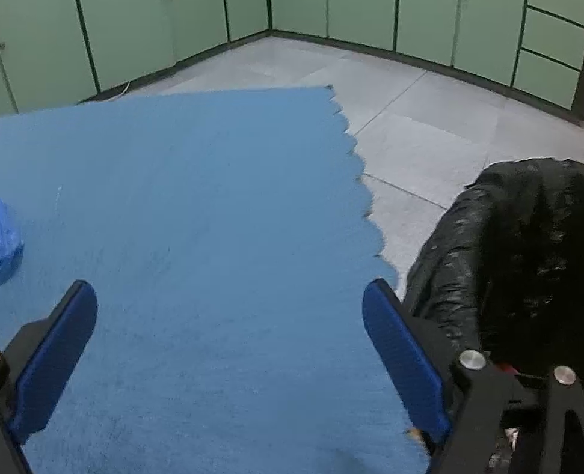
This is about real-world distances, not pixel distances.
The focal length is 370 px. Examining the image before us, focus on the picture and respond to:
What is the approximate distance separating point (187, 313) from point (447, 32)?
2031mm

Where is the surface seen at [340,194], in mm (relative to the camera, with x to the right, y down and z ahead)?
(36, -31, 270)

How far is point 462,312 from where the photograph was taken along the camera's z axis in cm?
17.7

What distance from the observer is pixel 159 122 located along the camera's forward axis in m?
0.35

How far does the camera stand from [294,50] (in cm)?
205.2

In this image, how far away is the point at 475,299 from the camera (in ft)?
0.61

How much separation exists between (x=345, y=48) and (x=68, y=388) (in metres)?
2.33

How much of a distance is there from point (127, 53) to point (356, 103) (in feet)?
3.72

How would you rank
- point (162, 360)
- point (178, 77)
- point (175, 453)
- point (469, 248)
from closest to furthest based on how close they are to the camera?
1. point (175, 453)
2. point (162, 360)
3. point (469, 248)
4. point (178, 77)

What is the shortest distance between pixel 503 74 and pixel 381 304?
2036 millimetres

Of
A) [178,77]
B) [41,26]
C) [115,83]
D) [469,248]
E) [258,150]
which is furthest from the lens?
[178,77]

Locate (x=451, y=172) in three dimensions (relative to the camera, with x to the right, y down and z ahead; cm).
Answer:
(54.7, -19.9, 115.8)

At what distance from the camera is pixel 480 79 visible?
1.69m

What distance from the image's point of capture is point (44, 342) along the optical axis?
72 millimetres

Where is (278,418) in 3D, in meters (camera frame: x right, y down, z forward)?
(-0.004, 0.086, 0.160)

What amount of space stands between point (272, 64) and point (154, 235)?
6.166 feet

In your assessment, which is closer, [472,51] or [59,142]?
[59,142]

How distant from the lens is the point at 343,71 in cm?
179.8

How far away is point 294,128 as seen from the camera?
0.34 meters

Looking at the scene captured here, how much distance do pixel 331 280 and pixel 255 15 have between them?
2.40m

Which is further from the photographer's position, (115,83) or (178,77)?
(178,77)

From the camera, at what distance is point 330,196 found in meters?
0.27

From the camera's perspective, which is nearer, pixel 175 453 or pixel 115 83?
pixel 175 453
